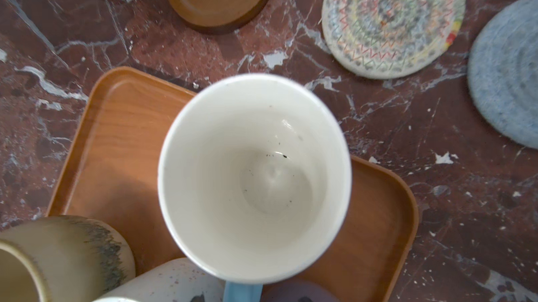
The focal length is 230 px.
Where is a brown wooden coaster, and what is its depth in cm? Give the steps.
Location: (217, 3)
Endpoints: (171, 5), (264, 5)
Size in the image = 264 - 171 = 93 px
Physical size ≈ 9.0 cm
Distance = focal length · physical size / size in the image = 230 · 9.0 / 93 = 22.3 cm
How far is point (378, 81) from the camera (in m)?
0.19
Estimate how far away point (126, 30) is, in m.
0.24
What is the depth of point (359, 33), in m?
0.18
